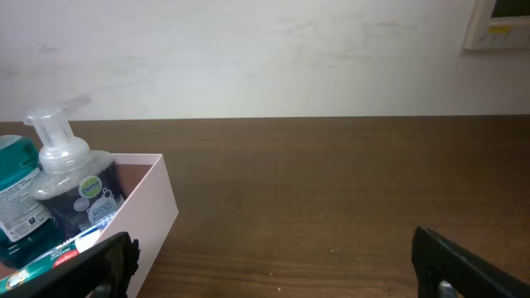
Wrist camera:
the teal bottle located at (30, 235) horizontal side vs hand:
Left.
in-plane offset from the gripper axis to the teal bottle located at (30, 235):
Left: 0.250 m, then down: 0.132 m.
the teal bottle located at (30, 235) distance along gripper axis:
0.147 m.
